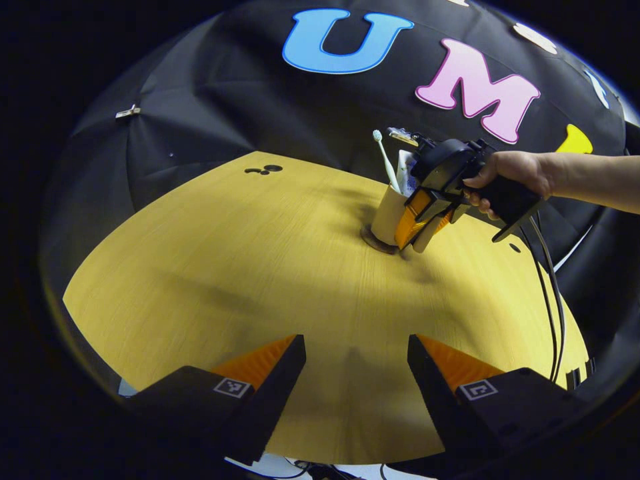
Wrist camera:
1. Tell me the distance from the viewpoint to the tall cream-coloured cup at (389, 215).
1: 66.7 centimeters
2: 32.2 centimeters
2
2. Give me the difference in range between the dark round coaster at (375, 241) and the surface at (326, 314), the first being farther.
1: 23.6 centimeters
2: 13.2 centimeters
2
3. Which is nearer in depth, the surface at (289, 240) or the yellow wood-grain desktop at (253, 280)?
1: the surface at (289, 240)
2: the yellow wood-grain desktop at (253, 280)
2
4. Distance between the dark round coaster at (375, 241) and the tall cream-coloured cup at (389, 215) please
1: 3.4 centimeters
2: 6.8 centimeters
2
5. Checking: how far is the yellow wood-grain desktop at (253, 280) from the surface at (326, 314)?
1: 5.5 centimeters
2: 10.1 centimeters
2
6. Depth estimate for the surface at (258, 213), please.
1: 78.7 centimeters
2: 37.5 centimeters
2
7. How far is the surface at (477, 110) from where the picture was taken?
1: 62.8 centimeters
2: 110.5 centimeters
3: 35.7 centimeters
3
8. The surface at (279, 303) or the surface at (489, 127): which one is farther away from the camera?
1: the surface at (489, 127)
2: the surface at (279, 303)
1
